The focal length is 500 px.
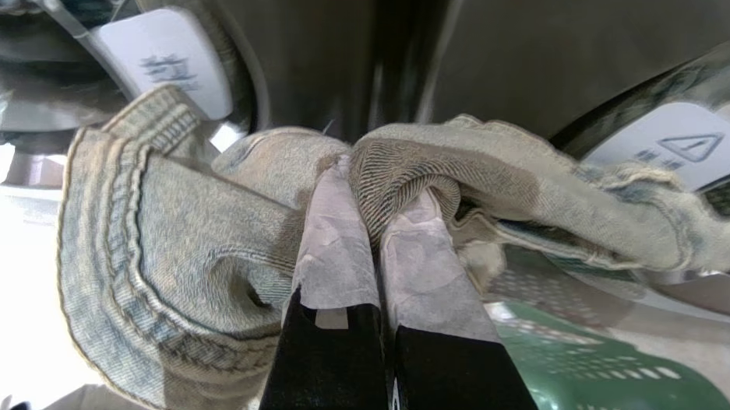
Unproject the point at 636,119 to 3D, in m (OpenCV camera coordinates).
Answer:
(0.125, -0.040, 0.243)

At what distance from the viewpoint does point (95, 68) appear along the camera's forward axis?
319 millimetres

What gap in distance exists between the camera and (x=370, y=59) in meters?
0.285

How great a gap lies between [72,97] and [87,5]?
0.148 m

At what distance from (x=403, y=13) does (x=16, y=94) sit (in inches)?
11.54

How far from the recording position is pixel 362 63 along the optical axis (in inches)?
11.32

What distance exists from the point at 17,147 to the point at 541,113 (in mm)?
434

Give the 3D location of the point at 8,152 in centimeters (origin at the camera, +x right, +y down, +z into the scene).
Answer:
(-32.6, -4.8, 43.9)

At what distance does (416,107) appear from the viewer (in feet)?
1.037

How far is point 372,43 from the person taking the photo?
270 millimetres

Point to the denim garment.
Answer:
(174, 260)

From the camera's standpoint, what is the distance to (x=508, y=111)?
0.899ft

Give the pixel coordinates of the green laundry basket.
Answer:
(603, 392)

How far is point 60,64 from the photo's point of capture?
31.7 cm

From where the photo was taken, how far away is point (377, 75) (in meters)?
0.300

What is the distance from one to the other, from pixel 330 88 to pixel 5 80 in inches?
9.14
